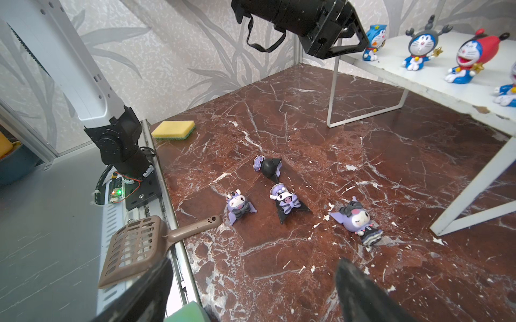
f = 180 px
(1) Which side of the image centre is crowded by the purple figurine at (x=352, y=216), left or right? Format: JSON
Solution: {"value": "right"}
(2) Poking the purple-black toy at (x=269, y=165) so it drifts away from the purple figurine: left or right side, as the camera sees it? Format: JSON
Solution: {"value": "right"}
(3) Suppose the blue toy at (x=377, y=31) gets flicked horizontally so it leaves the picture as soon as possible. Does it go left or right? Format: JSON
Solution: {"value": "right"}
(4) If a strip of tape covers one side edge of the picture far enough to hide the blue toy at (x=377, y=31) but not the purple-black toy at (x=269, y=165), which edge is it on: right or left? Format: JSON
Solution: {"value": "right"}
(5) If a banner gradually covered the image from the bottom up, which of the purple figurine or the blue toy at (x=377, y=31) would be hidden first? Format: JSON
Solution: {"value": "the purple figurine"}
